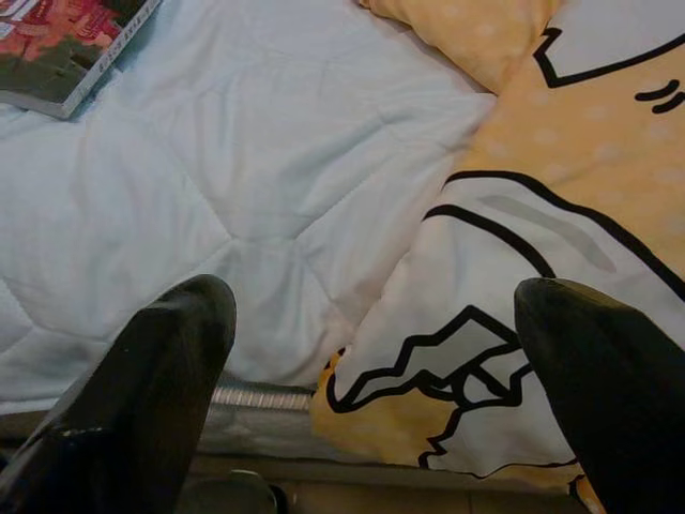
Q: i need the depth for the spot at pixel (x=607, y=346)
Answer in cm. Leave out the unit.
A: 7.1
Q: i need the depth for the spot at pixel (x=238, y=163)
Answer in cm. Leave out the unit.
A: 24.2
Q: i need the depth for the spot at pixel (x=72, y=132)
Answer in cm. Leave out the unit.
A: 24.1
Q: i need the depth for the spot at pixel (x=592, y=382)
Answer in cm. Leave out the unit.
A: 7.5
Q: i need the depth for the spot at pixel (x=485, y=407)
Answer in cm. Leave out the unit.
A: 23.4
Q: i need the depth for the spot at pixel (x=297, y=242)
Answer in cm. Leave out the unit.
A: 23.4
